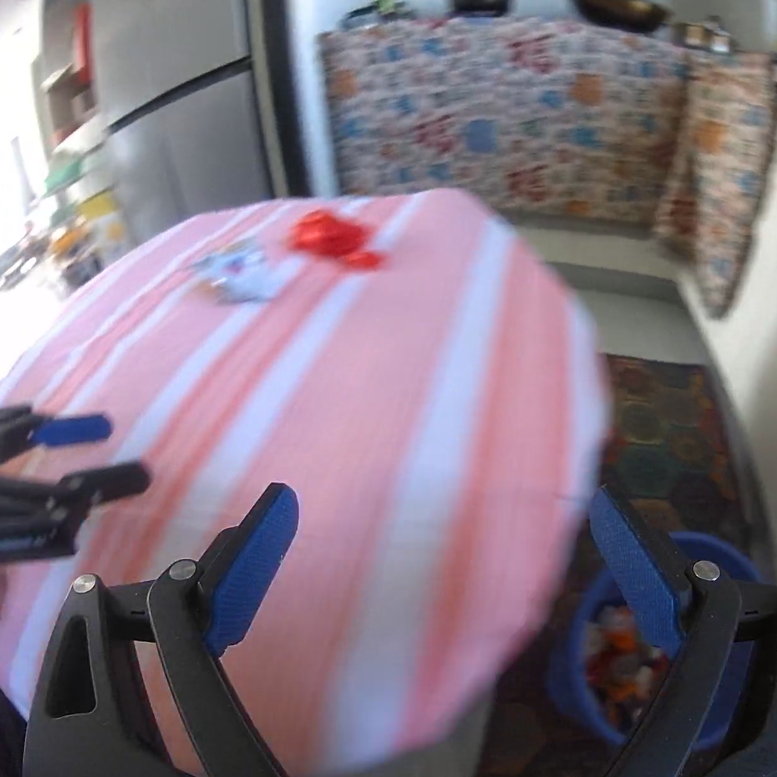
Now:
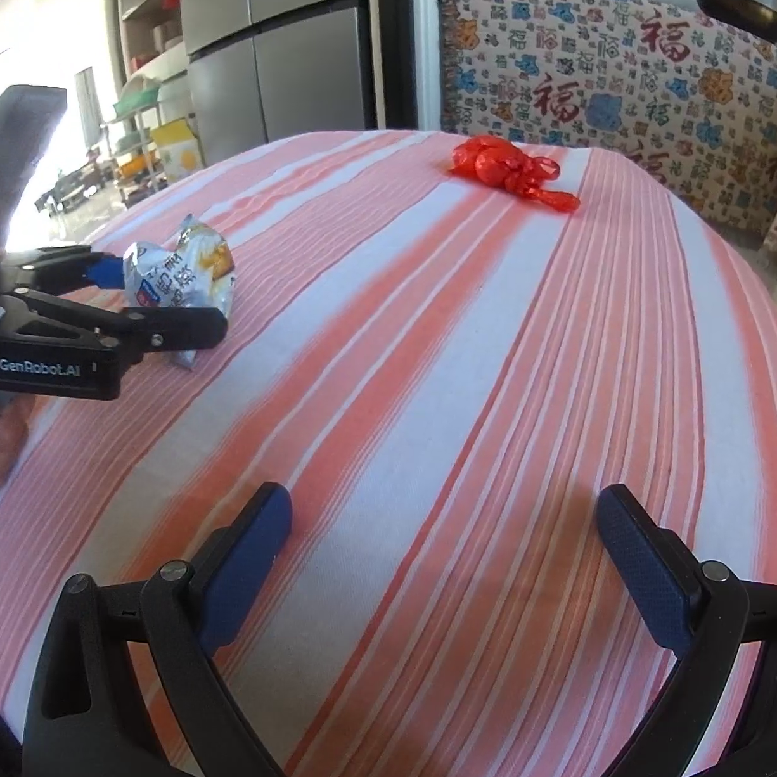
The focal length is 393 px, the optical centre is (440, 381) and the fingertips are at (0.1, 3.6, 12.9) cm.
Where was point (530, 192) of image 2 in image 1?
[349, 257]
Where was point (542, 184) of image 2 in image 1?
[360, 246]
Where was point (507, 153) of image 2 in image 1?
[329, 225]
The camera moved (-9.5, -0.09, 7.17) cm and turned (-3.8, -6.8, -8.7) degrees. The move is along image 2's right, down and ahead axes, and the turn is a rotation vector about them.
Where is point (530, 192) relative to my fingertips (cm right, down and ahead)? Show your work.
Same point in image 1: (349, 257)
Lens distortion: too large to triangulate
Estimated depth: about 26.8 cm
Right of the camera: about 6.8 cm
Down from the camera: about -14.3 cm
From the fingertips = (right, down, depth) - fingertips = (6.8, -14.3, 26.8) - (0.1, 3.6, 12.9) = (6.7, -17.9, 13.9) cm
Is that point where the fingertips would close? no
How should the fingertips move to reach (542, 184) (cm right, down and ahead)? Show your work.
Same point in image 1: (360, 246)
Lens distortion: too large to triangulate
Estimated depth: about 27.1 cm
Right of the camera: about 7.9 cm
Down from the camera: about -15.3 cm
From the fingertips = (right, down, depth) - fingertips = (7.9, -15.3, 27.1) - (0.1, 3.6, 12.9) = (7.8, -18.9, 14.2) cm
Is that point where the fingertips would close? no
